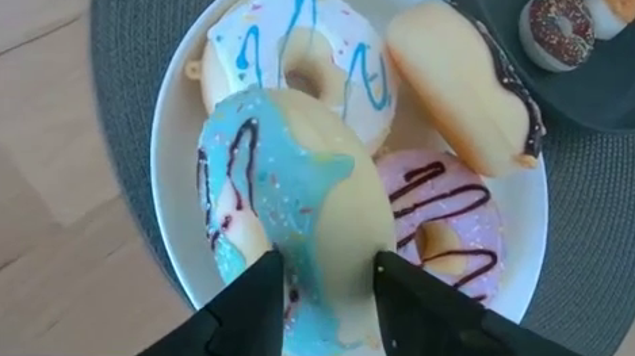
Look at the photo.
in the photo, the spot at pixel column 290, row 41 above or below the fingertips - above
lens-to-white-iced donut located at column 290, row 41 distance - 6.7 inches
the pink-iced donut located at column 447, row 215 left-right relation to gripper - right
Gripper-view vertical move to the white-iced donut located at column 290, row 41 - up
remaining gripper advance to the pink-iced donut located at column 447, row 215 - 3.1 inches
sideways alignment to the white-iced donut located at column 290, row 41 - left: 0.3 inches
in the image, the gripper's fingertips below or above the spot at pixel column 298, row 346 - above
